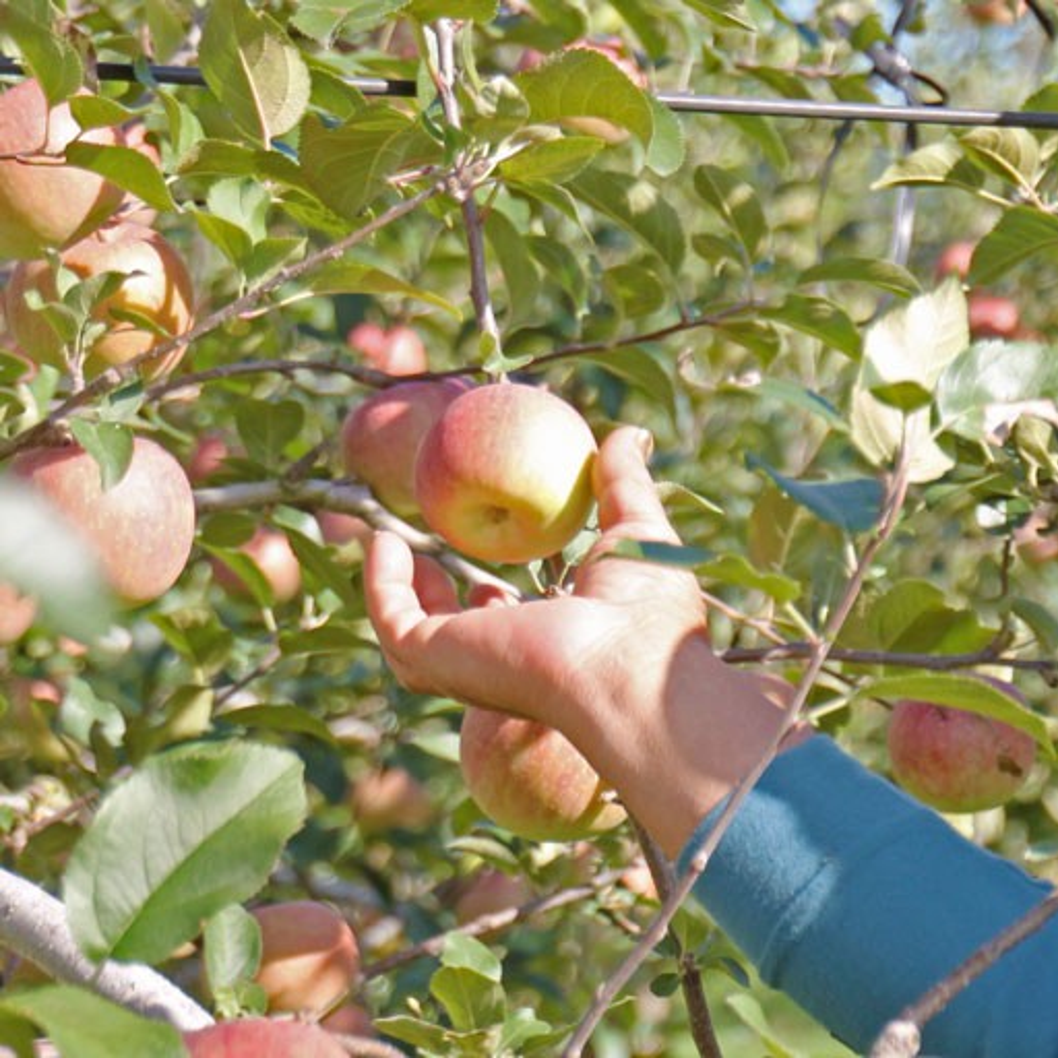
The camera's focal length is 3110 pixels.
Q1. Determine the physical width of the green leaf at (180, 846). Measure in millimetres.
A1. 47

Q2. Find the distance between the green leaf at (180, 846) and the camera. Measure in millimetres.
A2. 912

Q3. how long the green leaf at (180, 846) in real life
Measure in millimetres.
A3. 83

